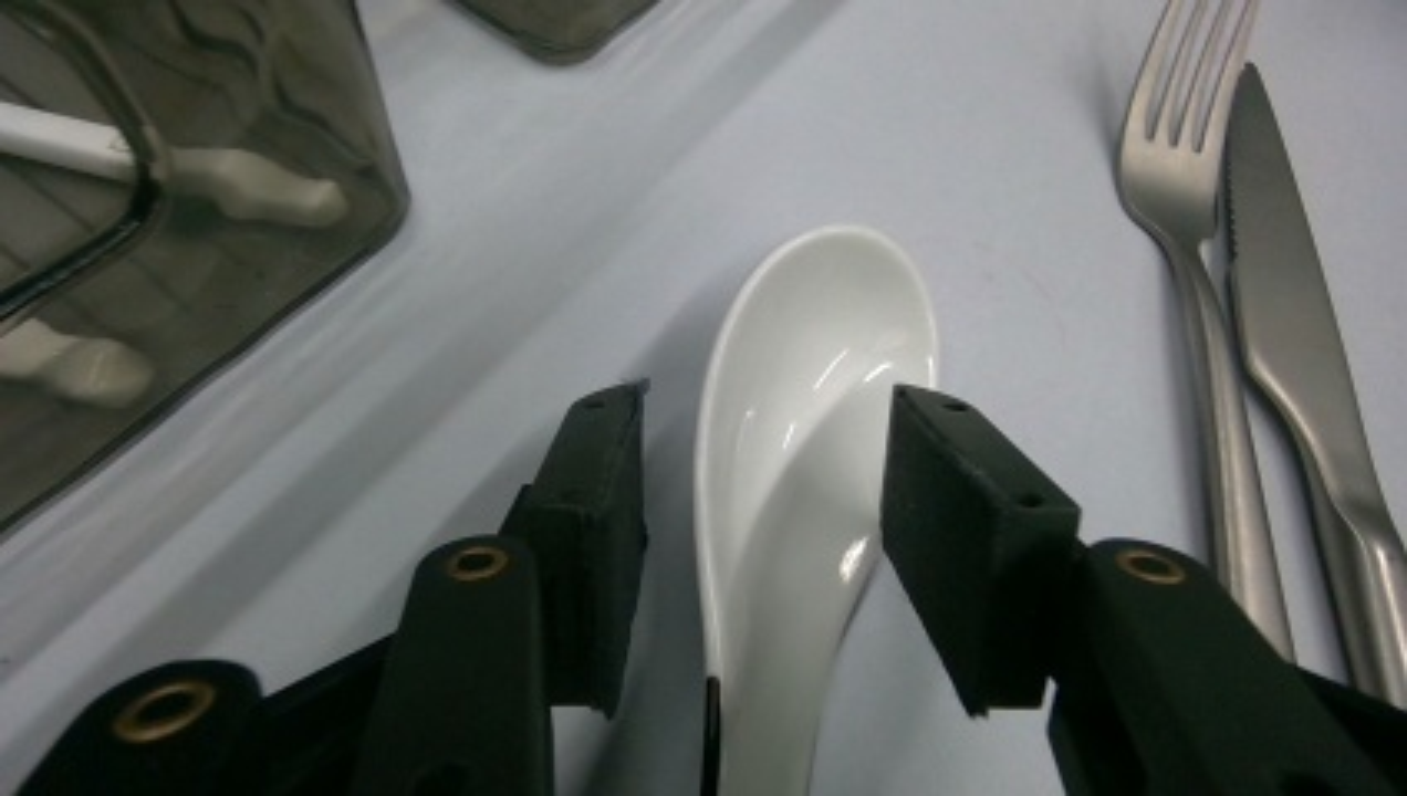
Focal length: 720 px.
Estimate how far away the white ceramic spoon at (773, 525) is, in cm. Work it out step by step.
True size: about 7.3 cm
Opposite edges: (720, 696), (867, 231)
Apparent size = sqrt((867 - 720)^2 + (696 - 231)^2) = 488 px
Depth = focal length * true size / apparent size = 720 * 7.3 / 488 = 10.8 cm
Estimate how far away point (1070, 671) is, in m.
0.065
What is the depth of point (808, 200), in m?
0.144
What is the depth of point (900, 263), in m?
0.117
